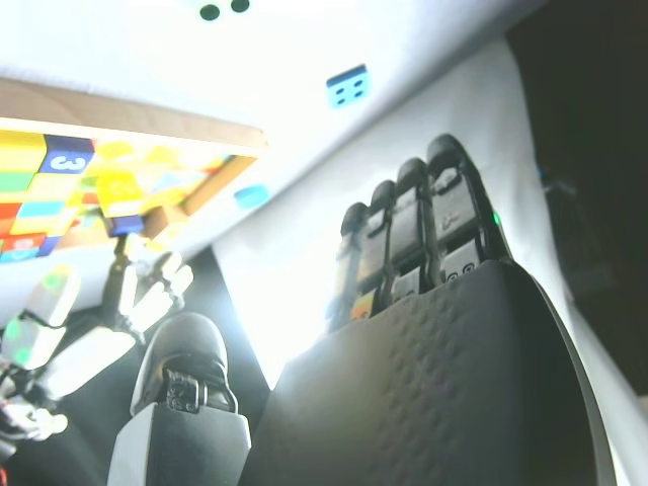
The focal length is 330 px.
The spot at (61, 258): less than 90 centimetres from camera? Answer yes or no. Answer: Yes.
In the actual world, the spot at (22, 292) is how far from the spot at (61, 258)? Tell me briefly. Answer: Somewhere around 10.7 centimetres.
Tell me the distance from the viewpoint to the spot at (370, 177). Answer in a sentence. Answer: It's roughly 53.7 centimetres from the lens.
Check which of the spot at (135, 311) and the spot at (22, 292) is farther from the camera. Answer in a sentence. Answer: The spot at (22, 292) is deeper.
Need the farther of the spot at (114, 211) and the spot at (35, 319) from the camera. Tell me briefly. Answer: the spot at (114, 211)
Give an estimate of the distance between the spot at (370, 177) and the spot at (35, 319). Tell me briefly. Answer: Around 43.6 centimetres.
How far away does the spot at (126, 179) sit from the point where this was shot? Tell me briefly. Answer: About 30.8 centimetres.
